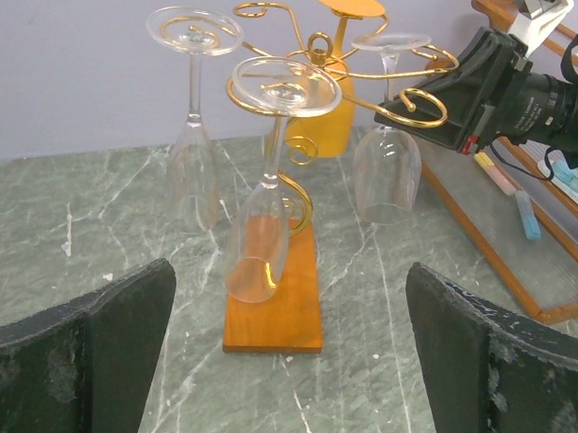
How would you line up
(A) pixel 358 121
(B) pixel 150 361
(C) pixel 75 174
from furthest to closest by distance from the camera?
(A) pixel 358 121 > (C) pixel 75 174 > (B) pixel 150 361

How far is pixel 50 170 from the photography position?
2.159ft

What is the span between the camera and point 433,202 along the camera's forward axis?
736 millimetres

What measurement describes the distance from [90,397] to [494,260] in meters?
0.659

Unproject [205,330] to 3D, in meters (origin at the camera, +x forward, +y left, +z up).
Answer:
(0.505, 0.102, -0.141)

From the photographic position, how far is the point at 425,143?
0.853 m

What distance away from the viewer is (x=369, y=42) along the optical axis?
1.166ft

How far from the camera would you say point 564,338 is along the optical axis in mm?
77

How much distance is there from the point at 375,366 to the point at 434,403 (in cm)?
41.5

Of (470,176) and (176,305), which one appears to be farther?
(470,176)

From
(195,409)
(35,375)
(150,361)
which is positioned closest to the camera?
(35,375)

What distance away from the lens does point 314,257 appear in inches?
23.04

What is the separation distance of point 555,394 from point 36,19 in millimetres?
684

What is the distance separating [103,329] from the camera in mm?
98

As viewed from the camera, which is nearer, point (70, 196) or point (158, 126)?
point (70, 196)

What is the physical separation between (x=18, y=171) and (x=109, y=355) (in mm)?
669

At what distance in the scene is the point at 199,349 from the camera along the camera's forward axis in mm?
487

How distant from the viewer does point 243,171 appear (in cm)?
72.2

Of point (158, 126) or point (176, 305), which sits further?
point (158, 126)

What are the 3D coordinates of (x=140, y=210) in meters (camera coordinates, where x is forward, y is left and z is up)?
(0.625, 0.225, 0.009)

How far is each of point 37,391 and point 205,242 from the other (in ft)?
1.742

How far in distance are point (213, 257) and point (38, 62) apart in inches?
14.67

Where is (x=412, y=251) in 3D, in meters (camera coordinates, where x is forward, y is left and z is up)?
(0.649, -0.201, -0.057)
